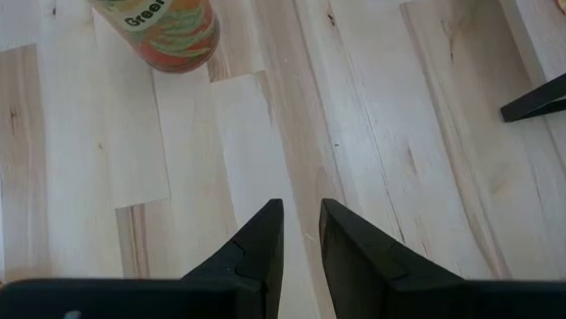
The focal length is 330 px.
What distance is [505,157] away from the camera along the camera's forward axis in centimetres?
23.2

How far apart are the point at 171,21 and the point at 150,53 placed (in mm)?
36

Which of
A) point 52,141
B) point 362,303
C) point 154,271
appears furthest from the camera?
point 52,141

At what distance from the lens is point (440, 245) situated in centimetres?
22.3

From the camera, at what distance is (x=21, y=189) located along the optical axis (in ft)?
0.802

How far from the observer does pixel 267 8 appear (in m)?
0.261

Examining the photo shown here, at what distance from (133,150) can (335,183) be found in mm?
152

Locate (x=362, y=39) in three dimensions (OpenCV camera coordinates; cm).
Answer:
(6.0, -9.1, 25.3)

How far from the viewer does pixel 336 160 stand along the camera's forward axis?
23.7 centimetres

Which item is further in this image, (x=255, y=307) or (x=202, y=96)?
(x=202, y=96)

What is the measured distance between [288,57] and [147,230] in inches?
6.48

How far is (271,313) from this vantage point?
0.067 metres

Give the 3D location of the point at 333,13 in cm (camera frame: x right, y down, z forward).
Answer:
(3.9, -11.3, 25.7)

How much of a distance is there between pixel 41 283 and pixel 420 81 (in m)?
0.254

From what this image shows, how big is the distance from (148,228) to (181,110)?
0.090m

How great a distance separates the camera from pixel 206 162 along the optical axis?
242mm

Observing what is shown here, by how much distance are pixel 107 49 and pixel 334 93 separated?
185mm

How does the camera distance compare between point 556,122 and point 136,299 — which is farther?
point 556,122

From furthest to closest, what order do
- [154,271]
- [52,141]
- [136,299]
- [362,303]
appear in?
[52,141], [154,271], [362,303], [136,299]

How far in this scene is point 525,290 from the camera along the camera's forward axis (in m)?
0.035

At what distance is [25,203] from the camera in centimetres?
24.3

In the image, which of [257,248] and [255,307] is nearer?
[255,307]

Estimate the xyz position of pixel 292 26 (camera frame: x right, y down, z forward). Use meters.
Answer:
(0.007, -0.104, 0.258)
